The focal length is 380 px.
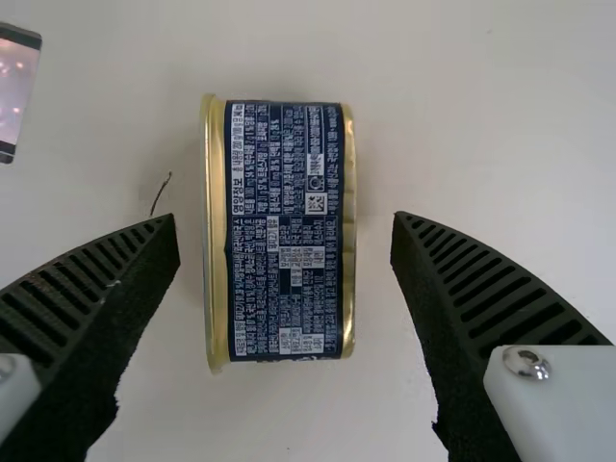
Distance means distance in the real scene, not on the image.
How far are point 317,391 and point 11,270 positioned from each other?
159 millimetres

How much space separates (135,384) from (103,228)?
78mm

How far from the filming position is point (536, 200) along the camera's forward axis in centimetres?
18.1

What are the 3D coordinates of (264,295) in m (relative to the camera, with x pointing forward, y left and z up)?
(0.124, 0.014, -0.023)

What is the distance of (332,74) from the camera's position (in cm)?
17.4

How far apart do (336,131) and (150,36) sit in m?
0.111

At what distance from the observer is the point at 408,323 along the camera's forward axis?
18.4cm

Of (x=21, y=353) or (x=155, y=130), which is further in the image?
(x=155, y=130)

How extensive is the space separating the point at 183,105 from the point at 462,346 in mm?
155

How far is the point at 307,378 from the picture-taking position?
18.6cm

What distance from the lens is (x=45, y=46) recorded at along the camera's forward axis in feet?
0.559

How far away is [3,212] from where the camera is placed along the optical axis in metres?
0.175

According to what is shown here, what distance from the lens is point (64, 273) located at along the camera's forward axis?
9.7 cm

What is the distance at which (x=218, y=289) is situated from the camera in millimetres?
123

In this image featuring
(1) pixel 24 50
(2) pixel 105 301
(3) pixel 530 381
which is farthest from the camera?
(1) pixel 24 50

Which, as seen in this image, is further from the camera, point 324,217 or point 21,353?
point 324,217

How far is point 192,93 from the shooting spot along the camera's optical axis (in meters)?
0.174

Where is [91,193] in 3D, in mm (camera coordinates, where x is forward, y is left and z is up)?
(176, 102, 15)

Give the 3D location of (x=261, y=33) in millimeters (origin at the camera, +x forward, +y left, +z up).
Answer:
(172, 21, 88)

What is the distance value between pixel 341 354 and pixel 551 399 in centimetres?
7.6

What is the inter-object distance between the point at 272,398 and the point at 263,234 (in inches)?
4.13

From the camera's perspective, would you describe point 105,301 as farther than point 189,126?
No

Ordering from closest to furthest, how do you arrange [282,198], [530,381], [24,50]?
[530,381]
[282,198]
[24,50]
